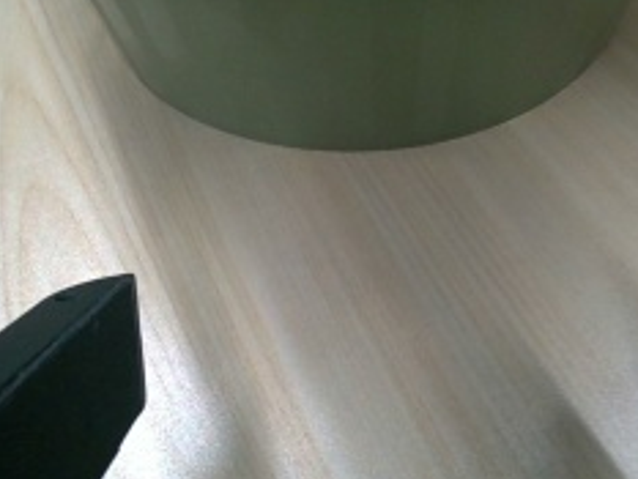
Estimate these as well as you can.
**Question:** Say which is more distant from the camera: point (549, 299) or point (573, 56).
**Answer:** Point (573, 56).

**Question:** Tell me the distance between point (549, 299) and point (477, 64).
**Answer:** 5.6 centimeters.

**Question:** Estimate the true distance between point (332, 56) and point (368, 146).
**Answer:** 3.1 centimeters.

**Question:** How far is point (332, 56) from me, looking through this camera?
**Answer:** 13.0 centimeters.

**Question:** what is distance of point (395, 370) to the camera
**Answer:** 11.9 centimeters.

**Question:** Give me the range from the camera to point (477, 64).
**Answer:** 13.5 centimeters.

